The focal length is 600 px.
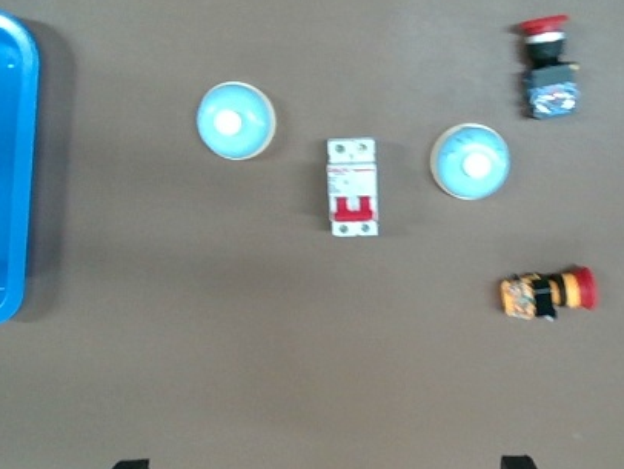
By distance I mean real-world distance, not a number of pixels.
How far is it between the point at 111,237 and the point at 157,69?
0.15m

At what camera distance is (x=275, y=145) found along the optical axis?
51.7cm

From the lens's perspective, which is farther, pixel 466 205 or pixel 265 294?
pixel 265 294

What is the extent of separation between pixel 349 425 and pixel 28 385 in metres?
0.31

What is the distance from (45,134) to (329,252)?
26.5 cm

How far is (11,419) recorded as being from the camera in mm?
596

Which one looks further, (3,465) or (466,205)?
(3,465)

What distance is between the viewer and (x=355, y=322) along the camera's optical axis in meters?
0.55

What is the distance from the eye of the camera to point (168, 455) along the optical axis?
59.1 centimetres

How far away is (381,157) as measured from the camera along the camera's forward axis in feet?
1.68

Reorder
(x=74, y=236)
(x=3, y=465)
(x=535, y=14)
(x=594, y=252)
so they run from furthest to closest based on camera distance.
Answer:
(x=3, y=465) > (x=74, y=236) > (x=594, y=252) > (x=535, y=14)

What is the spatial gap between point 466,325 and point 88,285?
0.35 m

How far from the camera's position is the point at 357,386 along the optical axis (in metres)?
0.56

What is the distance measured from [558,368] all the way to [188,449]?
36.6 centimetres

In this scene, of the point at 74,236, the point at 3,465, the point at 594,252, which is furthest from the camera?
the point at 3,465

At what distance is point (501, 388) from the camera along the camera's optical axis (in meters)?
0.55

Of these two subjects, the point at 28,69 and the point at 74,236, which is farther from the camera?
the point at 74,236

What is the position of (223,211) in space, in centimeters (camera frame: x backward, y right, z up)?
(-53.4, -7.6, 2.0)

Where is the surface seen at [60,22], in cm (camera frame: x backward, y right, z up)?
(-51.2, -20.6, 17.4)

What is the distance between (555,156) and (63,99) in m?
0.42

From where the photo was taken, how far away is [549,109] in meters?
0.47

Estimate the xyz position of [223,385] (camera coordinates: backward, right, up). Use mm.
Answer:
(-569, -83, -143)

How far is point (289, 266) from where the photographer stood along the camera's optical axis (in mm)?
539
